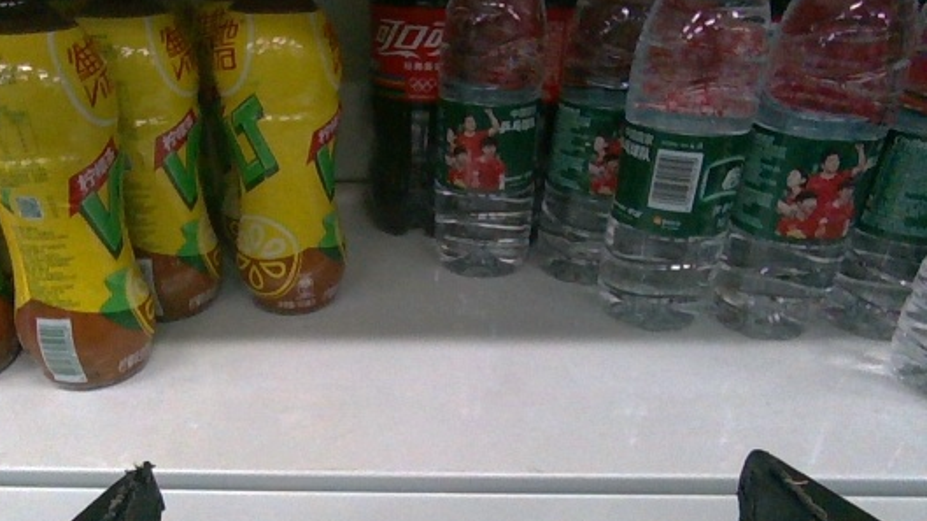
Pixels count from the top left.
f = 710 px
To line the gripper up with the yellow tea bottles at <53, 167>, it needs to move 14.5 cm left.
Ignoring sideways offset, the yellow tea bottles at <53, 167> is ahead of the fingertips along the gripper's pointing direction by 21.7 cm.
